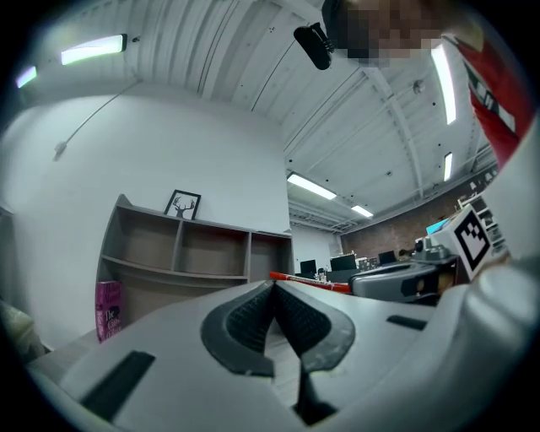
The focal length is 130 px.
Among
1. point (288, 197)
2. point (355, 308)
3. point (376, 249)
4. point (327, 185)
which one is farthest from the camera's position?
point (376, 249)

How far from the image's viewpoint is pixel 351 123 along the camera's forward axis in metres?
1.424

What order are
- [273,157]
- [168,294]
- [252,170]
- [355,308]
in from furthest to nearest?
[273,157], [252,170], [168,294], [355,308]

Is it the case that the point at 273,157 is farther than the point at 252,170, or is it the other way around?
the point at 273,157

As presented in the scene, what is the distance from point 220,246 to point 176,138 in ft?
2.744

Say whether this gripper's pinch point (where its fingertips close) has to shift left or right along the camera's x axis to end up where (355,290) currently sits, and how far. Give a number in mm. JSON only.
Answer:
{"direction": "right", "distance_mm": 92}

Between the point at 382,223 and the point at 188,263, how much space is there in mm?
5716

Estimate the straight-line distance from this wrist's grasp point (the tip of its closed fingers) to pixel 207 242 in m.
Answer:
0.596

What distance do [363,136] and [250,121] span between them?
175.4 centimetres

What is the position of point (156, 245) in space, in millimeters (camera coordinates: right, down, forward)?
(-526, 136, 462)

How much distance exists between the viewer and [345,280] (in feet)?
6.982

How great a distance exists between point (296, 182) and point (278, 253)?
1.542m

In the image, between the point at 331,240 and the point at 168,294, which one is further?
the point at 331,240

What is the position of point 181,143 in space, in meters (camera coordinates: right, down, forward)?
(-0.633, -0.518, 0.723)

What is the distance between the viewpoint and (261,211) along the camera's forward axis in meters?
0.848

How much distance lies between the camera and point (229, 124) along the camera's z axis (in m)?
1.035

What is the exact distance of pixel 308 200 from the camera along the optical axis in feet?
10.746

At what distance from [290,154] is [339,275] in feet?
8.209

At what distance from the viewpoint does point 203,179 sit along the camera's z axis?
2.361ft

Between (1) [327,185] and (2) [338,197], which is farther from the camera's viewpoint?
(2) [338,197]

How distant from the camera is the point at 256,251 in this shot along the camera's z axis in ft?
2.348

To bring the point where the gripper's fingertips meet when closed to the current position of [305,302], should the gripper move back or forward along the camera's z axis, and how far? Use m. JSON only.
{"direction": "back", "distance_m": 0.042}

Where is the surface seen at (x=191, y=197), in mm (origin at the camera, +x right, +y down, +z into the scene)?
(-438, -103, 629)

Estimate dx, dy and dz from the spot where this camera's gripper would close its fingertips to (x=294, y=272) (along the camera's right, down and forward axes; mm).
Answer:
(118, 258, 540)

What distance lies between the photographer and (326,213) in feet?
12.796

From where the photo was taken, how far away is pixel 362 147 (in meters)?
1.757

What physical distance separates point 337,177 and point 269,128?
1877 millimetres
